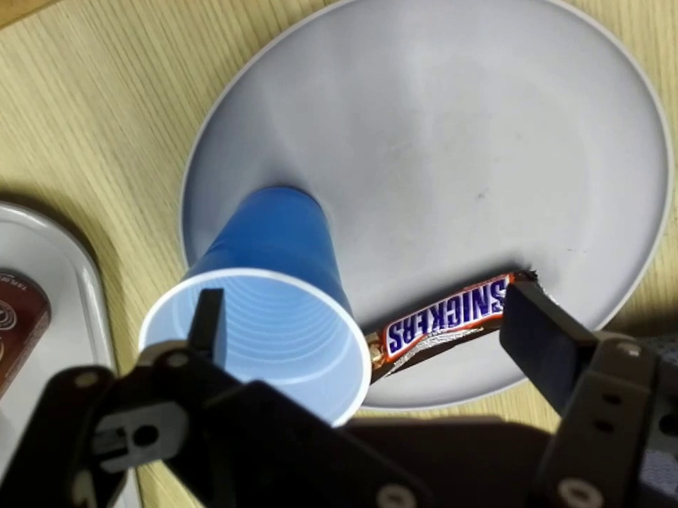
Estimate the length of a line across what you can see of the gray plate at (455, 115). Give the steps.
Actual size: about 25.0 cm
Edge pixels: (188, 164), (671, 164)
Size in the image = 671 - 188 = 483 px
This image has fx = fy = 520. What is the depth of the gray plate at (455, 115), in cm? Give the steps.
Depth = focal length * actual size / size in the image = 520 * 25.0 / 483 = 26.9 cm
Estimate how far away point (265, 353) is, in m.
0.264
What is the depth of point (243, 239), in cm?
21.7
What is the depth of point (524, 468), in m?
0.083
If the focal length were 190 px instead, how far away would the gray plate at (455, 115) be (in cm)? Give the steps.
Depth = focal length * actual size / size in the image = 190 * 25.0 / 483 = 9.8 cm
